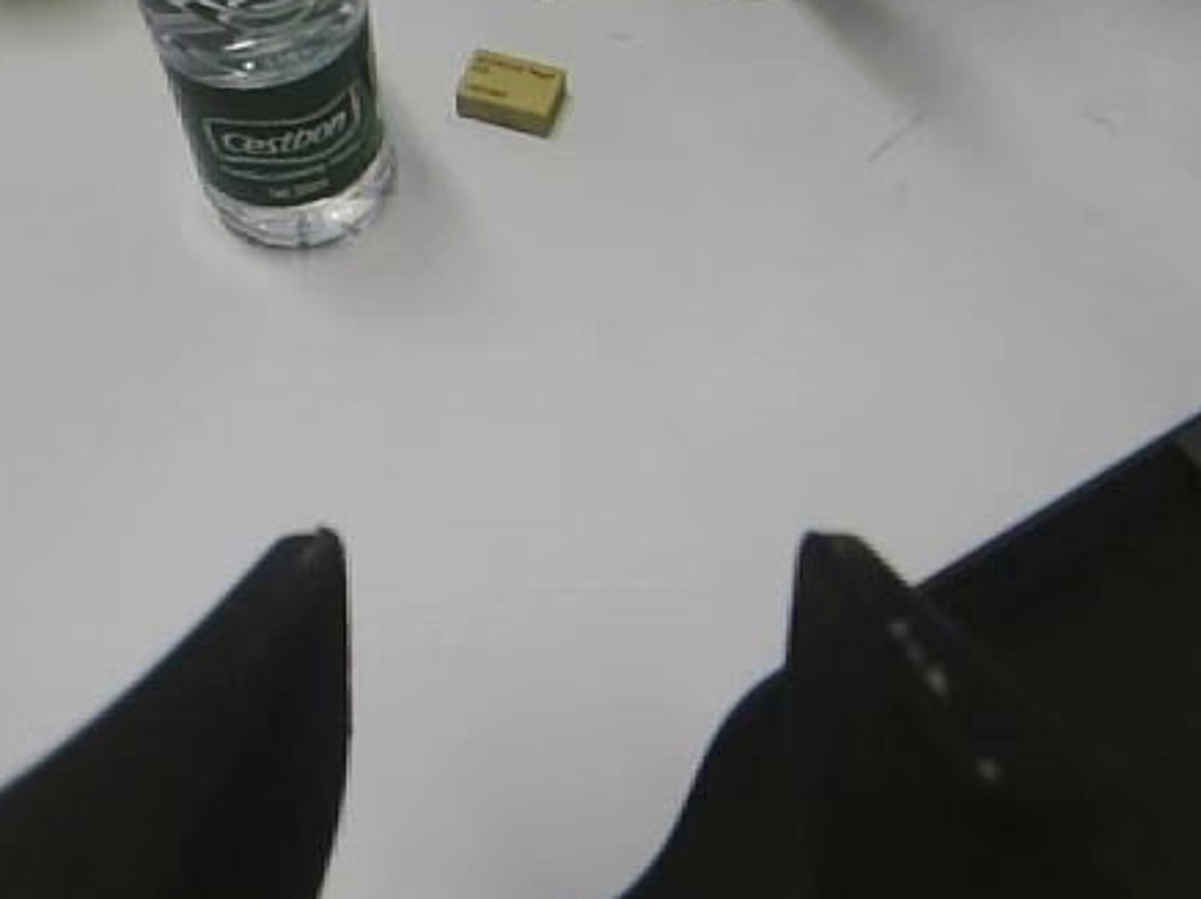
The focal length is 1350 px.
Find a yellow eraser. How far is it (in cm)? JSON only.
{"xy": [507, 89], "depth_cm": 43.6}
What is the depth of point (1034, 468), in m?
0.372
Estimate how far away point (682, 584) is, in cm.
35.5
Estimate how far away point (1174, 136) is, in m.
0.436
